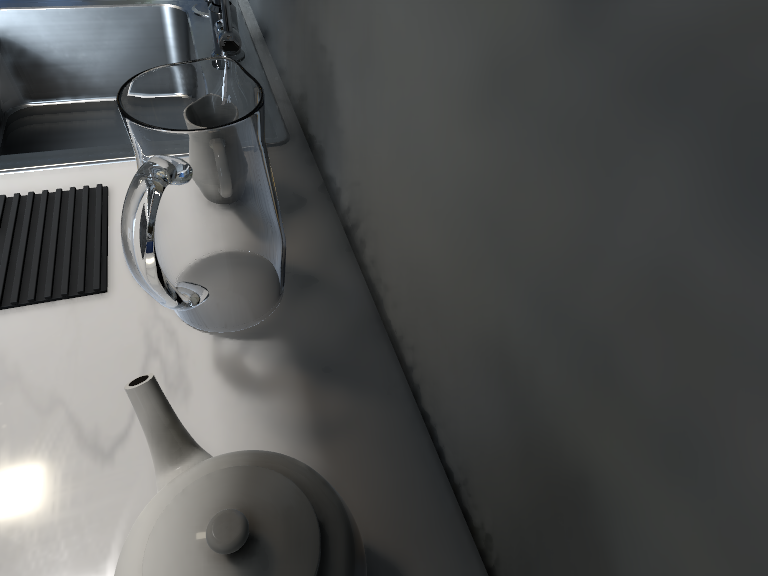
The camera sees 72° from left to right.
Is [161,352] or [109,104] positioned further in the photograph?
[109,104]

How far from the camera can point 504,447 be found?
31.9 cm

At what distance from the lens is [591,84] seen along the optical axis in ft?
0.644

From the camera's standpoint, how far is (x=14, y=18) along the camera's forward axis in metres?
0.929

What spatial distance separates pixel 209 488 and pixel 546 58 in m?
0.261

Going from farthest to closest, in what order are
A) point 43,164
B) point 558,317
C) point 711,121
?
point 43,164
point 558,317
point 711,121

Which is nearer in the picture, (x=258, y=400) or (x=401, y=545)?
(x=401, y=545)

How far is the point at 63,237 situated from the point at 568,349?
0.532m

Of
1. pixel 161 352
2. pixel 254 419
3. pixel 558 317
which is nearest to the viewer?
pixel 558 317

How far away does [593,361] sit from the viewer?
224 mm

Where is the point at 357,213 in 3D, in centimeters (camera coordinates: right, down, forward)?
(-2.7, -7.7, 54.7)

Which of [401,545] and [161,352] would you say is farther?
[161,352]

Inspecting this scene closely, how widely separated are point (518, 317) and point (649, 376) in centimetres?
8.8

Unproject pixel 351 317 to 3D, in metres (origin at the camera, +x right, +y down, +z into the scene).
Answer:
(-0.032, 0.029, 0.523)

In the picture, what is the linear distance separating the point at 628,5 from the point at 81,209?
0.587m

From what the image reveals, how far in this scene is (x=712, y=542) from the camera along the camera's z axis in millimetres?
180

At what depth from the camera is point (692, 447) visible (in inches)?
7.14

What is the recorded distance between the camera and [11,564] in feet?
1.159

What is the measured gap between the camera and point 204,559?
0.248 m

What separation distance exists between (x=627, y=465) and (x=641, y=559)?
0.131 feet

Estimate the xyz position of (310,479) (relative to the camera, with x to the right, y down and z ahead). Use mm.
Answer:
(-42, 109, 301)

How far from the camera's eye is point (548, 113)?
22.3 cm

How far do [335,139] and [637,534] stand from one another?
1.562 ft
